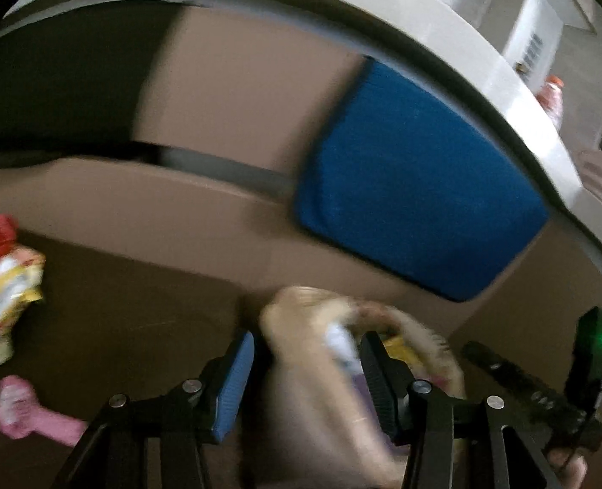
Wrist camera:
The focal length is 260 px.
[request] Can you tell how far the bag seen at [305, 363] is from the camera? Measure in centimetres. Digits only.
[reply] 19.9
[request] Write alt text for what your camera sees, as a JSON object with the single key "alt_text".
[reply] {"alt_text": "Blurry wrist-camera view of a gripper's two open fingers in front of an open beige container, with a blue cloth behind it and a pink object to the left."}
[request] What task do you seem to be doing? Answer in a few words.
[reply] Possibly putting items into or taking them out of an open container.
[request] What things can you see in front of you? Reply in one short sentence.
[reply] I can see an open beige bag or basket with things in it, a blue cloth, a pink object with a handle, a shiny yellow and red packet, and a brown surface.
